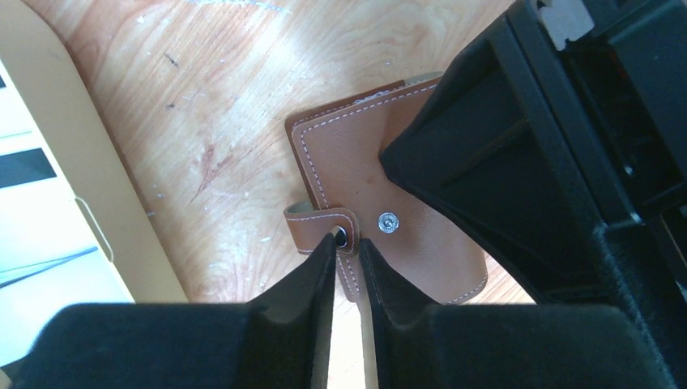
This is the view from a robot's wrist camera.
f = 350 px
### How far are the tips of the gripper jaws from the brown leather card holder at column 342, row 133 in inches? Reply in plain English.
That's about 1.8 in.

